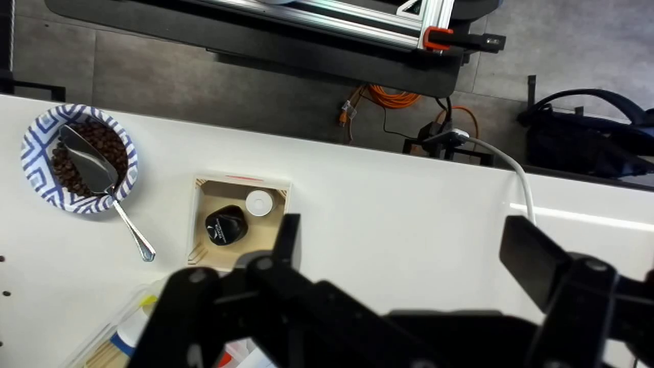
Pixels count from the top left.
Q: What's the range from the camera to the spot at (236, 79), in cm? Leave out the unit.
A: 145.2
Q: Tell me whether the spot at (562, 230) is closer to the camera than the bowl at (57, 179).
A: no
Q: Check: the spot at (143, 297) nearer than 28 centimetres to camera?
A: no
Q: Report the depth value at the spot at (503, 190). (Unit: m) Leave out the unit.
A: 0.604
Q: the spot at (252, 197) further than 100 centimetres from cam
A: no
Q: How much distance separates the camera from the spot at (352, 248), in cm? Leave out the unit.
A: 60.1
